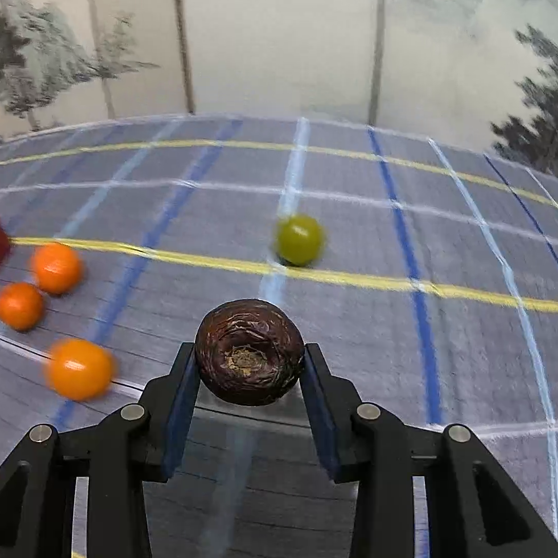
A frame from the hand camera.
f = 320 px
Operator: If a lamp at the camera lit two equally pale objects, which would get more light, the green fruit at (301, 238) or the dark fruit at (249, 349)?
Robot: the dark fruit
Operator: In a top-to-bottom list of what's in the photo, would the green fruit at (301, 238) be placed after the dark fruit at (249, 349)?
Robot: no
